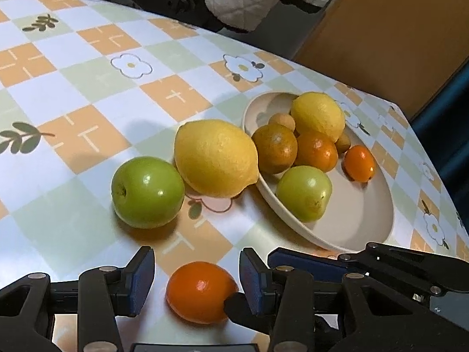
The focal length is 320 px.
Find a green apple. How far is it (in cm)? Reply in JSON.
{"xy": [148, 189], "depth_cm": 18.6}
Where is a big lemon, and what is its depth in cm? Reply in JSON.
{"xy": [215, 156], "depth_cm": 21.4}
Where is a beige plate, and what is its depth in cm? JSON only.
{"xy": [359, 214], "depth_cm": 31.1}
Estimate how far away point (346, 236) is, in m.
0.283
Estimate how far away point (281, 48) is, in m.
1.213
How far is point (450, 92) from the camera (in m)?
0.532
